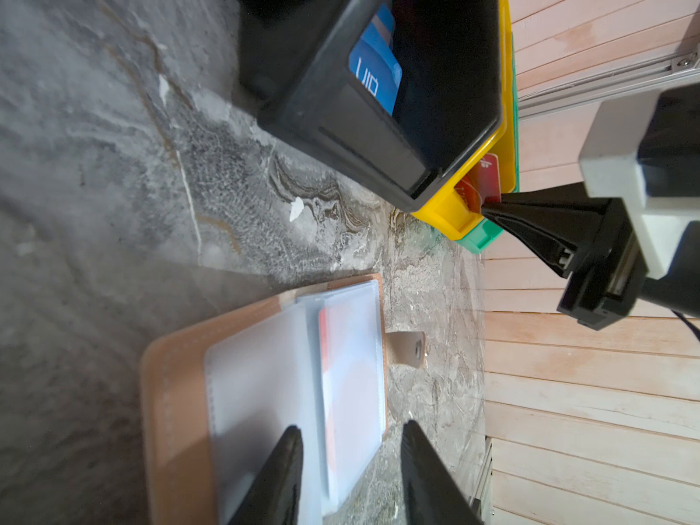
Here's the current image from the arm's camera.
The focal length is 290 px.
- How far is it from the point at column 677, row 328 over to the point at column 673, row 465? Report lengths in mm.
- 238 millimeters or so.
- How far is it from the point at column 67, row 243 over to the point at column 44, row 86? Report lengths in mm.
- 33 millimeters or so.
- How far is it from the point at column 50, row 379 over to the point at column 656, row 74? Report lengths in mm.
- 910 millimeters or so.
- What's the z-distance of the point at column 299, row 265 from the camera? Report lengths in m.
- I'd say 0.138 meters.
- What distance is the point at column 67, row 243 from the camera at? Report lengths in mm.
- About 70 millimeters from the camera.
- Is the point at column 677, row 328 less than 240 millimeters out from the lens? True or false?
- False.
